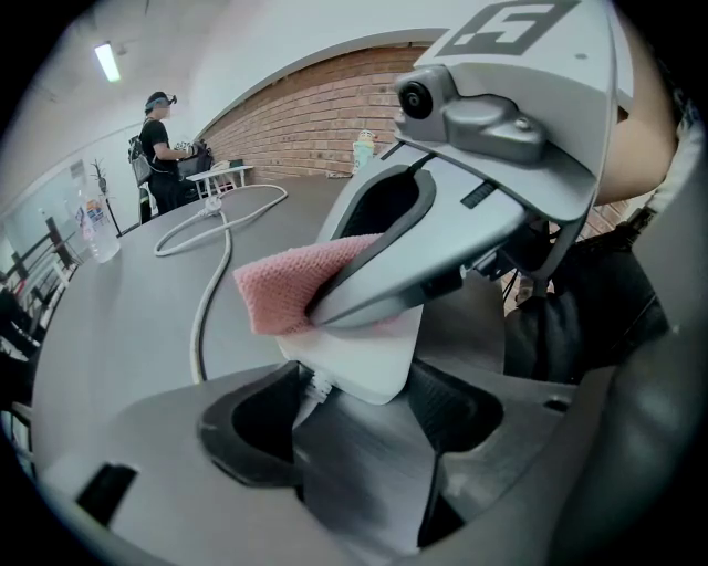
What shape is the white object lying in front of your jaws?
It is a flat, roughly rectangular block with rounded corners.
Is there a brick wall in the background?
Yes, a brick wall runs behind the table.
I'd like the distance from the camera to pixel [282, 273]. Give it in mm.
77 millimeters
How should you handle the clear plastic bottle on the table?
Grip it gently around the body and keep it upright so that it isn't crushed or tipped over.
